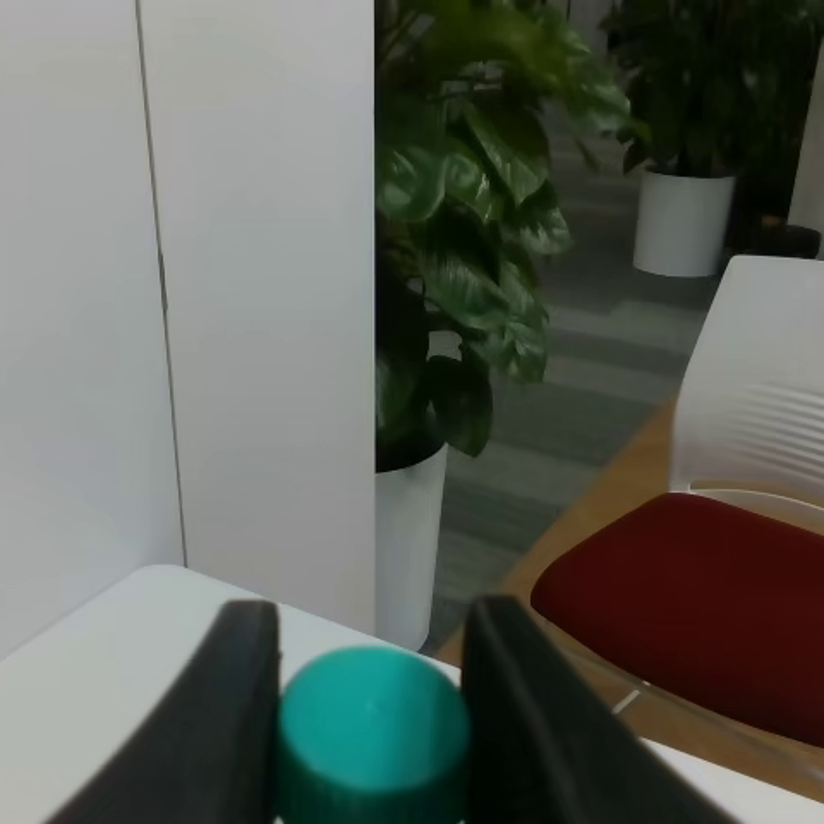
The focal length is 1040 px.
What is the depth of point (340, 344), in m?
1.07
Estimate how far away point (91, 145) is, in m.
0.68
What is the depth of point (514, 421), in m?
2.95
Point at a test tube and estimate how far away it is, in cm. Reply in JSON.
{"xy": [368, 737], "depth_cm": 10.7}
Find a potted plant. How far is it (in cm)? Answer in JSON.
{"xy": [472, 258], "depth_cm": 143.8}
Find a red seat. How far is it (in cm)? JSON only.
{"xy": [733, 601], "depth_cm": 127.1}
